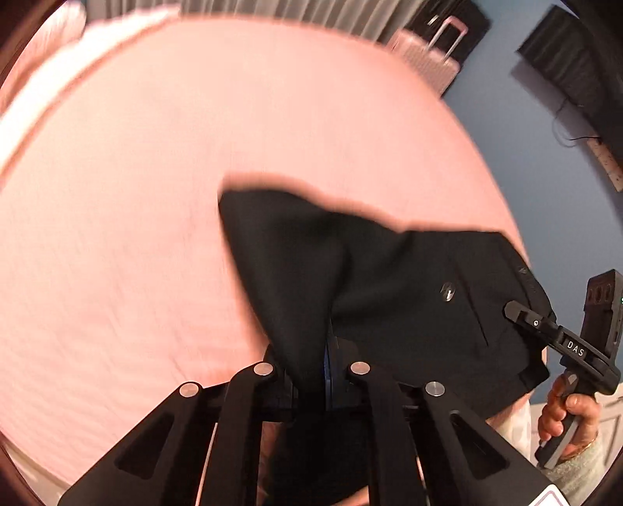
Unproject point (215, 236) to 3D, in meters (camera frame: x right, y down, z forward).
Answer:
(-0.093, -0.023, 0.216)

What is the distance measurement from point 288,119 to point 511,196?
3.778 feet

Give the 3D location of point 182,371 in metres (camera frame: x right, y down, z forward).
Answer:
(-0.108, 0.092, 0.161)

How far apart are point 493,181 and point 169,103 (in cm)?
81.7

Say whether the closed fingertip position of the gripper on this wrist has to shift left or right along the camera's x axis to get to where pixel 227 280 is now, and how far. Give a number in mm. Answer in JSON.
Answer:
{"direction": "left", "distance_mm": 76}

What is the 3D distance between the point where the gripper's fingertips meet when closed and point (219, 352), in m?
0.101

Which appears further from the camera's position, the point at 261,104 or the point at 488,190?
the point at 488,190

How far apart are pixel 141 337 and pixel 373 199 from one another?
306 mm

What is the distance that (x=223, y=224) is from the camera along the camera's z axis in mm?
217

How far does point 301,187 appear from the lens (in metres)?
0.272

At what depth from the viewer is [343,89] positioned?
0.426m

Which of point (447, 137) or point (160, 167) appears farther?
point (447, 137)

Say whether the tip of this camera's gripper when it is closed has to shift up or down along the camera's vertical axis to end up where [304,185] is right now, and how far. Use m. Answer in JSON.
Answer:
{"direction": "up", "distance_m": 0.123}

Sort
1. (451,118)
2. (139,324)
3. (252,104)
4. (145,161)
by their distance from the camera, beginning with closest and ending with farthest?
(139,324) → (145,161) → (252,104) → (451,118)

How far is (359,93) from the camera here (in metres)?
0.439

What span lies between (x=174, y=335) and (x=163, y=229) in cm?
10.2

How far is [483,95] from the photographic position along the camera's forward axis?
0.884 meters

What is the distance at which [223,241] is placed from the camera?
21.7cm

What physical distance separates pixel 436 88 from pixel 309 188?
5.126ft

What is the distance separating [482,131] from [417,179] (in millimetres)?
1155

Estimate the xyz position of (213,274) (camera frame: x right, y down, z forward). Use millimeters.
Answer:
(-90, 12, 203)

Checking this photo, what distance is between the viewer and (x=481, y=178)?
1.626 ft

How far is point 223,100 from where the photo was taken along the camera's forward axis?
30.2cm

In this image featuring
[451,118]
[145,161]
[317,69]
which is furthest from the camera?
[451,118]

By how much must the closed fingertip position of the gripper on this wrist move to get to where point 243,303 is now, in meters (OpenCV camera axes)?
(-0.061, 0.003, 0.071)

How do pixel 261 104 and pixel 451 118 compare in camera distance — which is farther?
pixel 451 118

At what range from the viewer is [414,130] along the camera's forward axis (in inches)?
17.56
